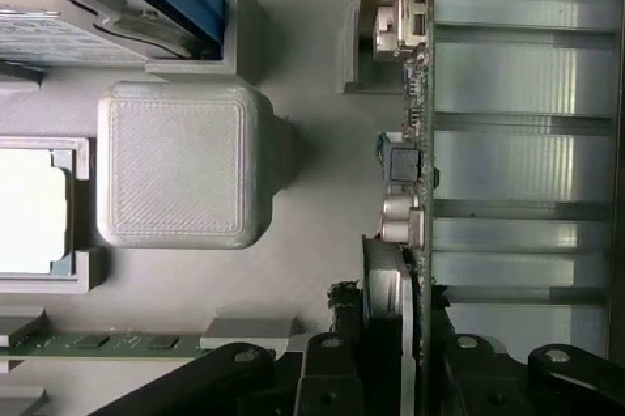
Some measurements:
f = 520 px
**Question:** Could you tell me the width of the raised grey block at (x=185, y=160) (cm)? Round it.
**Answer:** Somewhere near 3 cm.

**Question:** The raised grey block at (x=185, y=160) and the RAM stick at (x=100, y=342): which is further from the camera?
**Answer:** The RAM stick is deeper.

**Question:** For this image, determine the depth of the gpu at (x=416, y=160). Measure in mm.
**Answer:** 133 mm, roughly.

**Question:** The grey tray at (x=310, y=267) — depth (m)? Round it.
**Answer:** It's 0.23 m away.

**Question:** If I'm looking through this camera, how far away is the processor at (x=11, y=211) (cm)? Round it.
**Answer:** 21 cm, roughly.

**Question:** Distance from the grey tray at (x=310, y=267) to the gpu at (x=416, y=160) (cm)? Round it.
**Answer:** They're about 11 cm apart.

